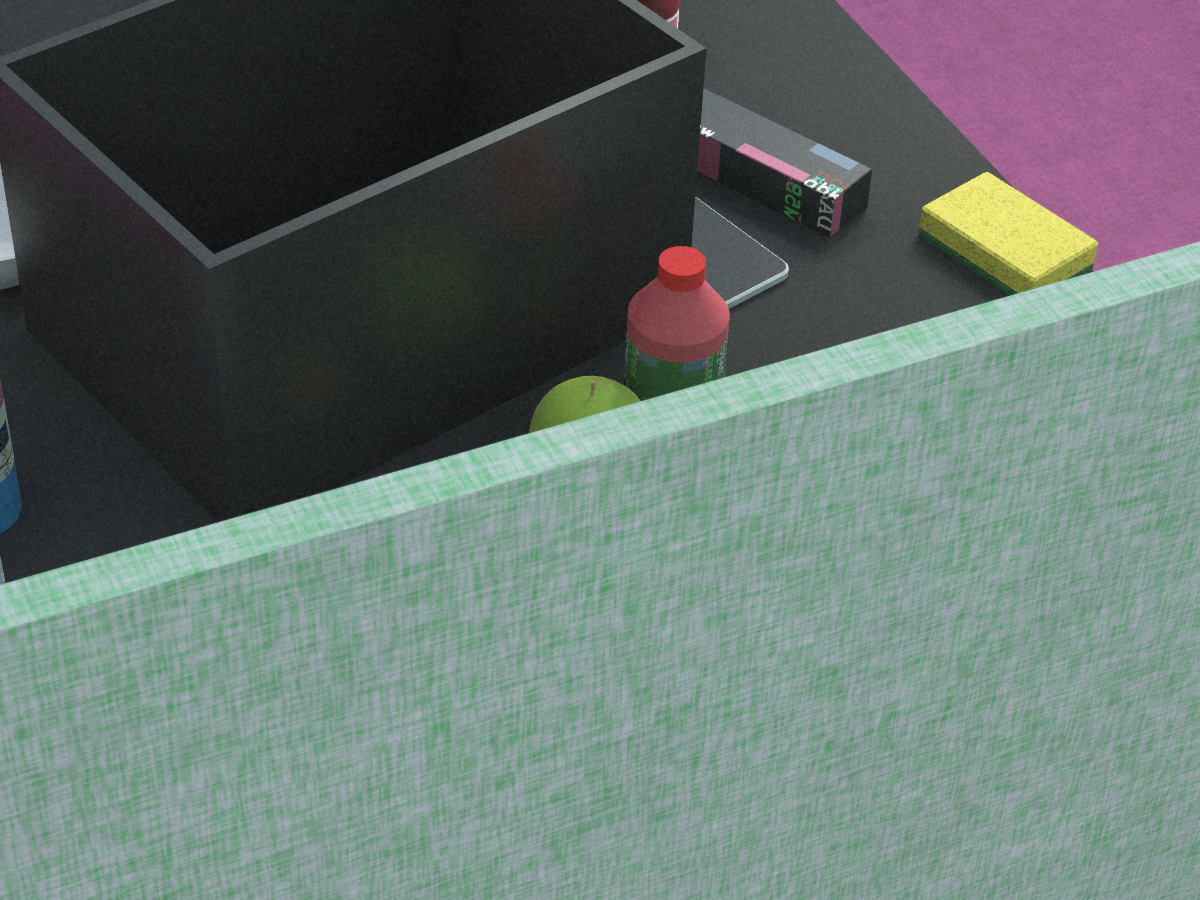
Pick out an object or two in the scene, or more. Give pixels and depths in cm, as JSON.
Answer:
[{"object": "box", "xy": [780, 167], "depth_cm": 182.8}, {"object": "bottle", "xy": [675, 328], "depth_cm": 158.1}]

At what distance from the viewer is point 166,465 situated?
1.618 m

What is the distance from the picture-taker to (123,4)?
2023 millimetres

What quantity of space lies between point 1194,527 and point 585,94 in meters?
0.619

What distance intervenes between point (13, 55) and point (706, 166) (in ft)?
1.772

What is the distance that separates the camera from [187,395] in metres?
1.537

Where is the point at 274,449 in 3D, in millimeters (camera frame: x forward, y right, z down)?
(1554, -203, 0)

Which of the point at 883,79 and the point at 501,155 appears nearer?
the point at 501,155

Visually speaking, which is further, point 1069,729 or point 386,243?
point 386,243

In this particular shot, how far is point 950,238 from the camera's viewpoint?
1.806 meters

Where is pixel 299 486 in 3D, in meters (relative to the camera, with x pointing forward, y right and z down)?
(1.591, -0.192, 0.023)

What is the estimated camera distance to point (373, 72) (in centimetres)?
178.8

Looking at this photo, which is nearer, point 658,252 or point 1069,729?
point 1069,729

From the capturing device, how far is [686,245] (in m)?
1.718

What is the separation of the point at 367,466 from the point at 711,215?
14.22 inches

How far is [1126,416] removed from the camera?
100.0 centimetres

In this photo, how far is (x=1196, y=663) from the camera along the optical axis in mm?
1148

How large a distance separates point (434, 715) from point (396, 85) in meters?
0.956
